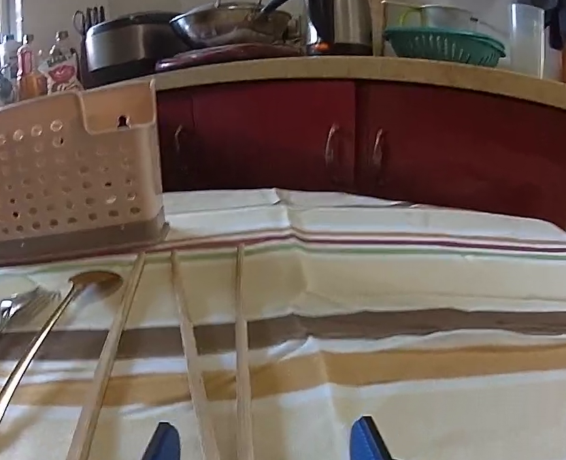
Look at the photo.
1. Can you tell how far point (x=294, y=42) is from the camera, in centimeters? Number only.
113.6
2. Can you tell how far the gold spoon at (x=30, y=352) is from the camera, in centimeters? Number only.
18.9
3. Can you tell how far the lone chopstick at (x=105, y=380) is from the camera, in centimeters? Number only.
17.6
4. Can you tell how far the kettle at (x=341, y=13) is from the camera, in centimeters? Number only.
79.0
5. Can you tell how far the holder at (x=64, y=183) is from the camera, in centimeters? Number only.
31.4
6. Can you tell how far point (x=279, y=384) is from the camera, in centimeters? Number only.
17.4
